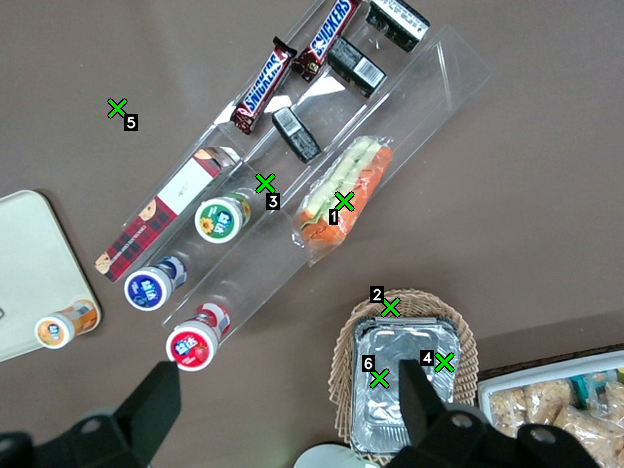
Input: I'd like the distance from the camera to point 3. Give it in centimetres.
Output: 60.8cm
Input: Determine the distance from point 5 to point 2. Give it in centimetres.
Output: 54.4cm
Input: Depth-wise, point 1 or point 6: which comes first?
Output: point 1
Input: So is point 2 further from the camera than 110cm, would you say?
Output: no
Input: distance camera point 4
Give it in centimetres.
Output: 58.0cm
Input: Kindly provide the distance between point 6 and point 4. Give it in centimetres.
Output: 10.5cm
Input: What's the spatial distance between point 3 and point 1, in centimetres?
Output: 25.5cm
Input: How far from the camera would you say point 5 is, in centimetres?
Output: 59.9cm
